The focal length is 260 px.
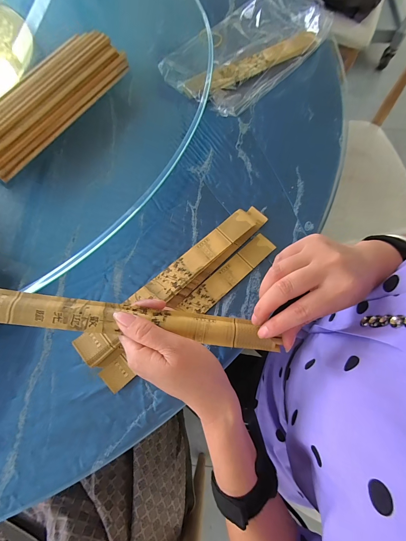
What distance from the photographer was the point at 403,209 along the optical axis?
0.72m

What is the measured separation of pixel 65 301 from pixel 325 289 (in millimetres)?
220

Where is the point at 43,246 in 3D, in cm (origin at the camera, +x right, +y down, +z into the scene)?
(-20.9, -3.0, 36.2)

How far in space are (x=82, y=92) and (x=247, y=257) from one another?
345 mm

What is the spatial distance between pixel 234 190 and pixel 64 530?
0.57 m

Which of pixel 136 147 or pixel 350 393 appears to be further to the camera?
pixel 136 147

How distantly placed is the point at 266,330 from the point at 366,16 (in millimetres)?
1366

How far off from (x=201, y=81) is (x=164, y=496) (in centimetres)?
71.1

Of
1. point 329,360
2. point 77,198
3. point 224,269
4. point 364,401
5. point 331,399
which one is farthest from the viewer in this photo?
point 77,198

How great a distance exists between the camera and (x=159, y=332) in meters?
0.22

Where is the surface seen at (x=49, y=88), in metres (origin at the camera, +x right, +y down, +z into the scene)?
(-0.213, -0.253, 0.397)

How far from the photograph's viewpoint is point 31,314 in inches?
8.87

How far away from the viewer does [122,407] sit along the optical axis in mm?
291

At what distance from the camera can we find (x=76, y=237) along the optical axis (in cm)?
37.2

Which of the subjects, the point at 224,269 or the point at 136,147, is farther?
the point at 136,147

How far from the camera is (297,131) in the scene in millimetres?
431

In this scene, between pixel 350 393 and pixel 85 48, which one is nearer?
pixel 350 393

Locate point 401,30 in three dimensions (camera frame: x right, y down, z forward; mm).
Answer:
(1056, -1258, 1423)

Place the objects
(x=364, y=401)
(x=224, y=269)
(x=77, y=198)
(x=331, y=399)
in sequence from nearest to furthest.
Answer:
1. (x=364, y=401)
2. (x=331, y=399)
3. (x=224, y=269)
4. (x=77, y=198)

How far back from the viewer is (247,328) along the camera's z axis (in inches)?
9.60

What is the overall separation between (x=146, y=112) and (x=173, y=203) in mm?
177

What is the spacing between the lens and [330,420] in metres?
0.20

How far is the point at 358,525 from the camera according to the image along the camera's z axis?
0.16 m
